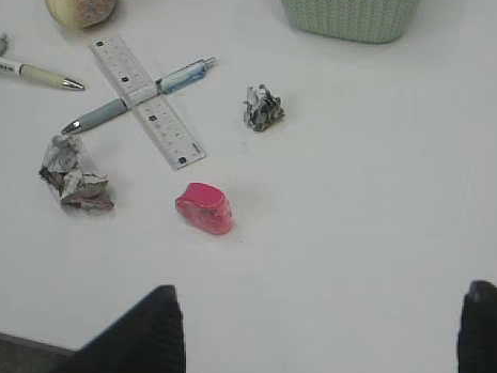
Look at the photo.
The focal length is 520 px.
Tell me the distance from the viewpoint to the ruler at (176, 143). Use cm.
43.6 cm
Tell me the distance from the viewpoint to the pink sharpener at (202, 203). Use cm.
36.1 cm
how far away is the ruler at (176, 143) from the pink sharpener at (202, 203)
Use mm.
96 mm
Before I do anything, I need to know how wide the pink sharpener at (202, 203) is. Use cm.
3.8 cm
